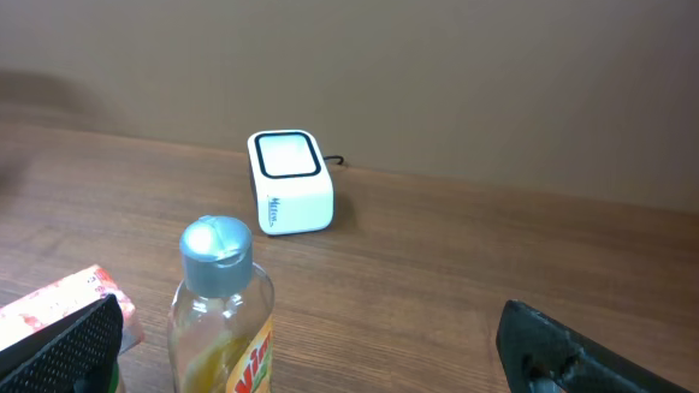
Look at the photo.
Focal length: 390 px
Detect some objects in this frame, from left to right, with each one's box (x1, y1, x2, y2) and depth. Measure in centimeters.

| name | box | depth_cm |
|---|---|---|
| clear plastic bottle | [168, 216, 274, 393] | 17.5 |
| white cube device | [248, 130, 334, 236] | 44.4 |

